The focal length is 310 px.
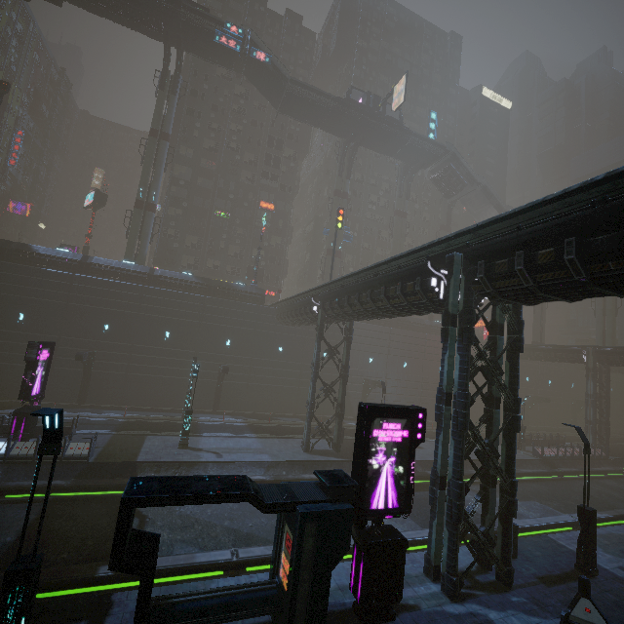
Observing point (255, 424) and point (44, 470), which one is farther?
point (255, 424)

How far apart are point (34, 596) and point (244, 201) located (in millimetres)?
47276

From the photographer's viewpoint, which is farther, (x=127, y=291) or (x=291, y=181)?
(x=291, y=181)

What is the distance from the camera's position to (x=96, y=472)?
1694 cm

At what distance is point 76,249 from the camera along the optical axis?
4278cm

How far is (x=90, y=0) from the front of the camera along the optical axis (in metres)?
32.3

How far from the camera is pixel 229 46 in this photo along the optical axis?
34.4 meters

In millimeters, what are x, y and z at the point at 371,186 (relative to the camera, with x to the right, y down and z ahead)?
(10787, -22538, 56125)

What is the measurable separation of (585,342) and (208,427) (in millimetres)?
71310

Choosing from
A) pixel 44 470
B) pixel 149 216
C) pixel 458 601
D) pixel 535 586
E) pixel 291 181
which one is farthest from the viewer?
pixel 291 181

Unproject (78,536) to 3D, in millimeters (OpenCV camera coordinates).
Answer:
(-9443, 9088, 12617)

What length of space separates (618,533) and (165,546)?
22540 millimetres

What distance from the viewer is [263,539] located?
13945mm

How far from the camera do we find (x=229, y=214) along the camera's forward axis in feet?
148

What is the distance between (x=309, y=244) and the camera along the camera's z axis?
5612 centimetres

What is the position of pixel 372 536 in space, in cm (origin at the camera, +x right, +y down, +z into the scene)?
(181, 667, 927)

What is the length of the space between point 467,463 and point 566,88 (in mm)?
100880

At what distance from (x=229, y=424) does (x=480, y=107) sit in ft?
259

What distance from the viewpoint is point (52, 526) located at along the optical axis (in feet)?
42.9

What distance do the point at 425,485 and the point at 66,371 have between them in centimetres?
3227

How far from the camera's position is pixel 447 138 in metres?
61.6

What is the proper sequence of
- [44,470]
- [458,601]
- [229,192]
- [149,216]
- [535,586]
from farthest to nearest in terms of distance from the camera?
[229,192], [149,216], [44,470], [535,586], [458,601]

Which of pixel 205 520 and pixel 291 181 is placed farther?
pixel 291 181
